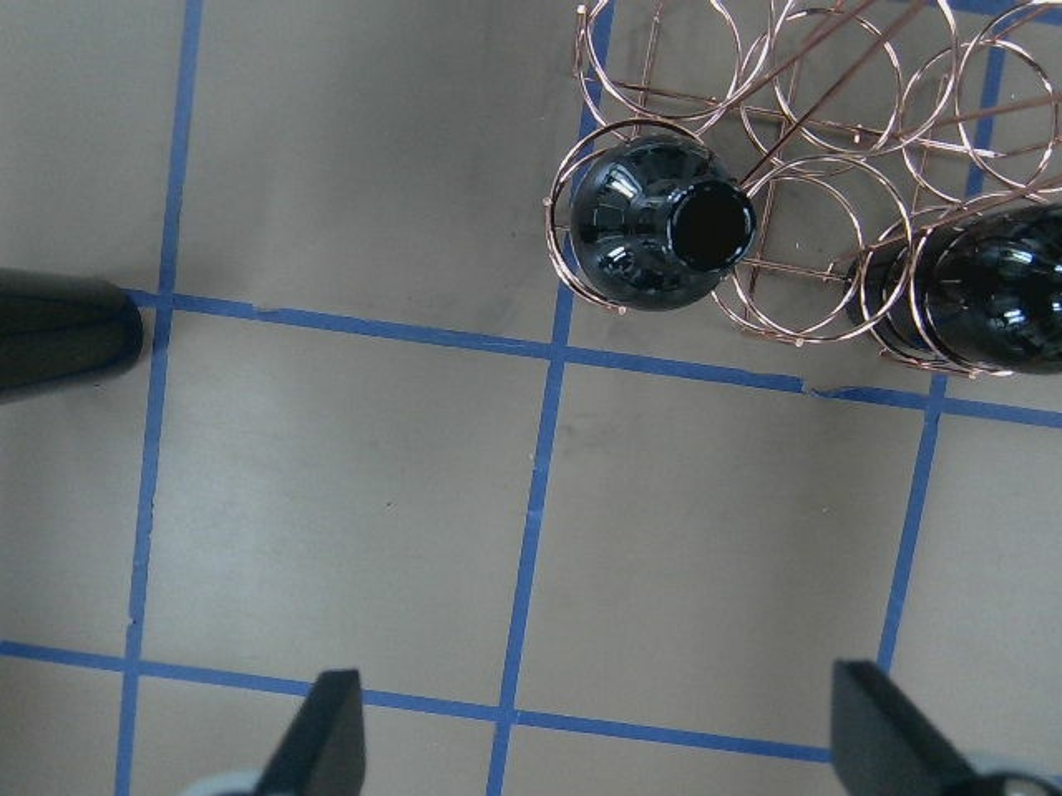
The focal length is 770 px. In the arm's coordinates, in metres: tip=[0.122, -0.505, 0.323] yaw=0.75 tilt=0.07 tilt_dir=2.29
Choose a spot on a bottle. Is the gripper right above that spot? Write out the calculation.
Bottle: pixel (661, 219)
Spot straight below the gripper: (554, 466)
Offset right in the picture ≈ 0.028 m
Offset up in the picture ≈ 0.106 m
Picture right, in the arm's axes = (cos(yaw), sin(yaw)) = (cos(0.75), sin(0.75)) = (0.732, 0.682)
Picture up, in the arm's axes = (-sin(yaw), cos(yaw)) = (-0.682, 0.732)
Move = offset right × picture right + offset up × picture up = 0.028 × (0.732, 0.682) + 0.106 × (-0.682, 0.732) = (-0.052, 0.097) m
Goal = tip + move = (0.122, -0.505) + (-0.052, 0.097) = (0.070, -0.408) m
Distance to move = √((-0.052)² + 0.097²) = 0.110 m
Lined up (within 0.02 m)? 0.110 ≥ 0.02, so no
